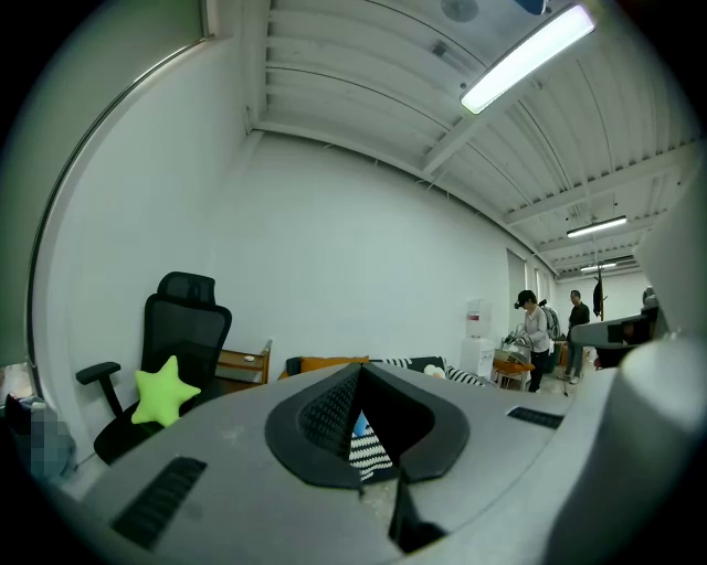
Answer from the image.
Q1. Give an estimate of the distance between the surface at (325,139) and the surface at (252,265). Tell me briefly.
A1. ~1.44 m

Q2. Work out how far the surface at (399,291) is from the camera's viewpoint. Tell me briefly.
A2. Close to 1.57 m.

Q3. How much distance separates the camera from the surface at (325,224)? Tell me briefly.
A3. Somewhere near 1.42 m.

Q4. I'd like the distance from the camera to the surface at (255,180). Tell me briefly.
A4. Approximately 1.24 m.

